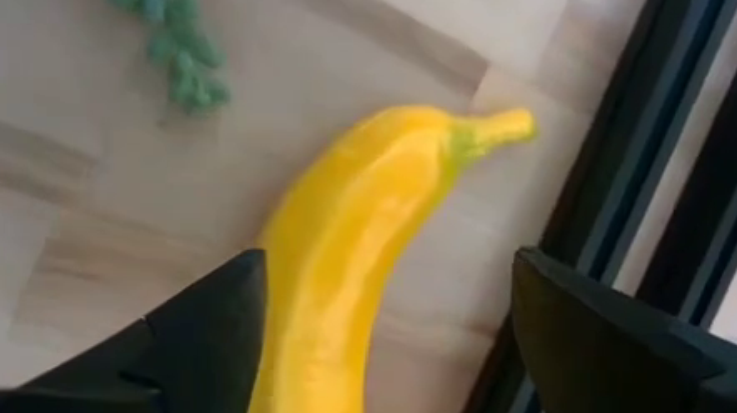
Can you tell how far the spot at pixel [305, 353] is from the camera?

16 centimetres

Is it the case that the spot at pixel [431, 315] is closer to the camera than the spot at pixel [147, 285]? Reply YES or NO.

NO

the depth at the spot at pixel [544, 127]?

21 centimetres

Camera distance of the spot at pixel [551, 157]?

21 centimetres

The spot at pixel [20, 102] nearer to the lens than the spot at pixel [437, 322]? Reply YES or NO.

YES

